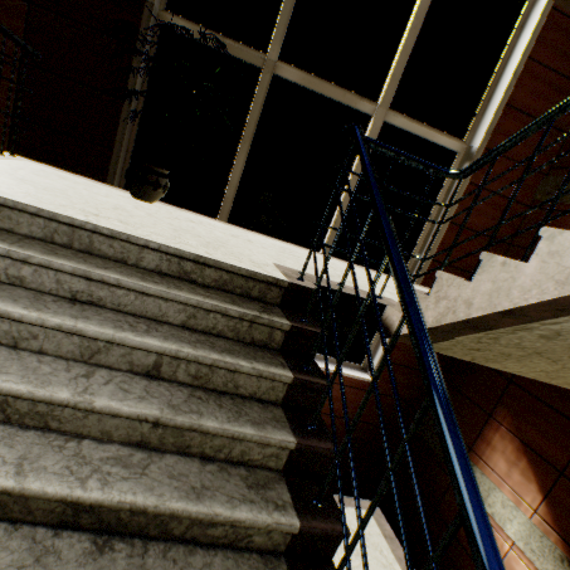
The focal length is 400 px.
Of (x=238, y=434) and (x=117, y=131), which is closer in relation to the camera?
(x=238, y=434)

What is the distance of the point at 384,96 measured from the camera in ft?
16.0

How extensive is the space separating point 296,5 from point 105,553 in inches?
197

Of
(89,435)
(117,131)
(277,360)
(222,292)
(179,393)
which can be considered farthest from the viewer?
(117,131)

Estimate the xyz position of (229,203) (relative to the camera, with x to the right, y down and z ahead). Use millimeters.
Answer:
(-677, -939, 4748)

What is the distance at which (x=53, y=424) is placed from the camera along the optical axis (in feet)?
4.89

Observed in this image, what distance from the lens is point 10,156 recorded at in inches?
146

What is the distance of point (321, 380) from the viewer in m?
2.09

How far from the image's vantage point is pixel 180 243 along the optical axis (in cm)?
244

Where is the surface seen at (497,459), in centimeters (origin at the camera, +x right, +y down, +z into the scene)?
(244, 206, 484)

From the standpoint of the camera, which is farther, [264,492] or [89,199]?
[89,199]

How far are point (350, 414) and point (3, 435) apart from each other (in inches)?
201

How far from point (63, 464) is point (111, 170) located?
3.57 meters

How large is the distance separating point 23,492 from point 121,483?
12.6 inches

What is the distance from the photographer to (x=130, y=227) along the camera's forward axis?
2.38 m

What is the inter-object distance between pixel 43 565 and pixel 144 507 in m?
0.34

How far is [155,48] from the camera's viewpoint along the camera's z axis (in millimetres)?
4192

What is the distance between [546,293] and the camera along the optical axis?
1.87 m

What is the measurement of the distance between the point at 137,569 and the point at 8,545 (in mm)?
430

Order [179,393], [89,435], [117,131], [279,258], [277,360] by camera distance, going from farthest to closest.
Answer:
[117,131], [279,258], [277,360], [179,393], [89,435]

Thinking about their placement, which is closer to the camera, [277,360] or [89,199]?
[277,360]

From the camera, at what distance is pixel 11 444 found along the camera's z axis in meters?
1.35

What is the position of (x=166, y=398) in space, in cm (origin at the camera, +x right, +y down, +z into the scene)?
(-53, 51, 171)
